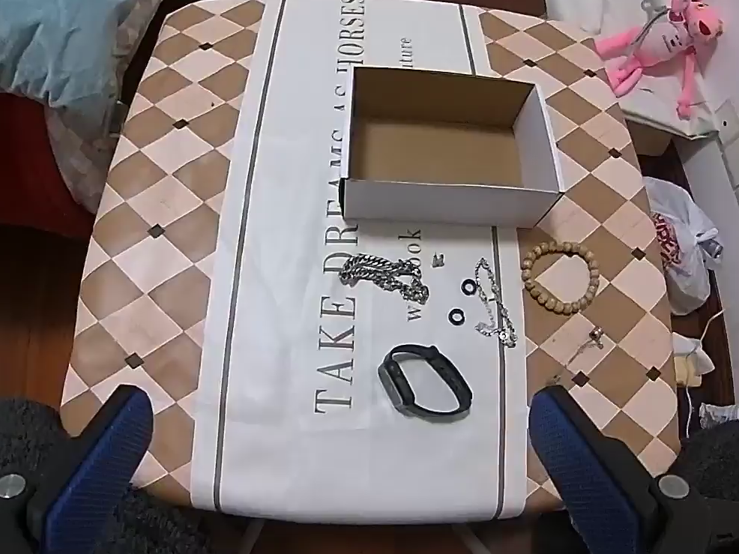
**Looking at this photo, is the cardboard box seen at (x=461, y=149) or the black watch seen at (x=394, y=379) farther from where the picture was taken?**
The cardboard box

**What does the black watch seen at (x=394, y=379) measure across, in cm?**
~5.6 centimeters

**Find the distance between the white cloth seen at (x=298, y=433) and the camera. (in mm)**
~343 millimeters

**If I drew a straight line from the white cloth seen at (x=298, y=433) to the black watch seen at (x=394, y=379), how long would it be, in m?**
~0.087 meters

